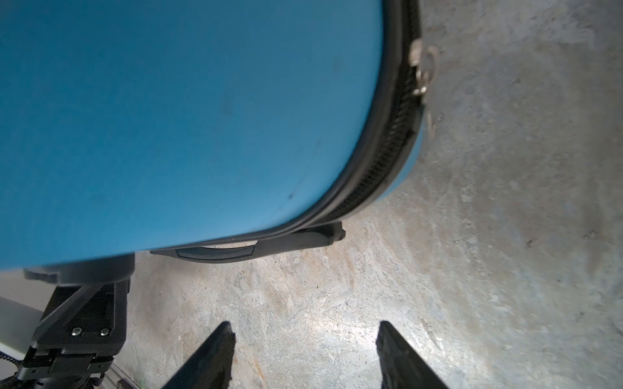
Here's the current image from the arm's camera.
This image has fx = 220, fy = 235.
> Work out how far pixel 102,342 is from the camera's viewpoint. Roughly is fine.
9 in
> Need depth of pixel 423,277 from the camera. Roughly is fine.
6 in
> How much farther from the camera is pixel 111,337 than pixel 469,259? Roughly is fine.
4 in
> Find the depth of pixel 394,211. Roughly is fine.
7 in
> Give the 3D distance separating pixel 469,259 and pixel 394,211. Roughly is fine.
2 in
> What's the depth to pixel 78,350? Roughly is fine.
9 in
